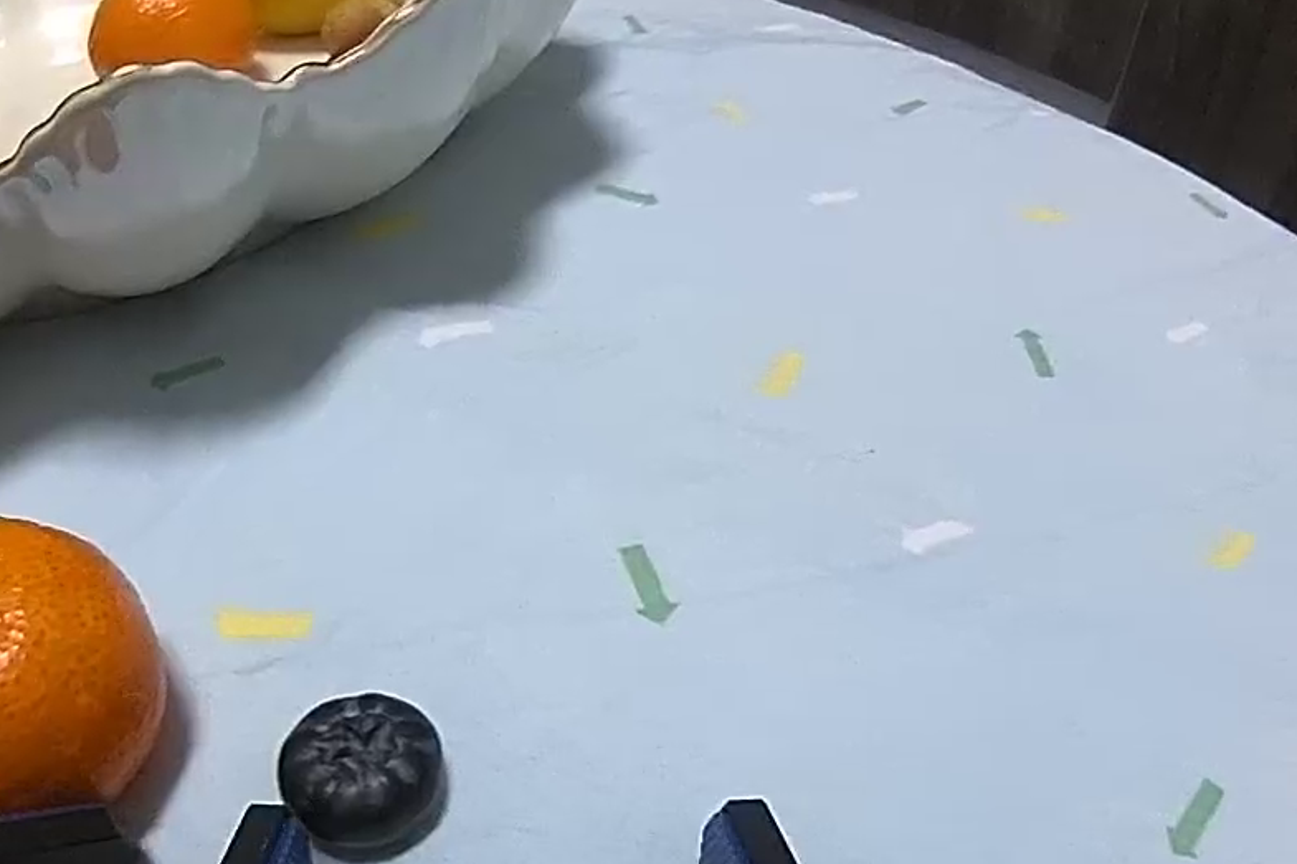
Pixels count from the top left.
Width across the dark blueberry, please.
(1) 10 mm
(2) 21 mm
2
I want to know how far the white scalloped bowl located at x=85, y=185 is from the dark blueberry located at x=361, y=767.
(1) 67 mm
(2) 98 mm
2
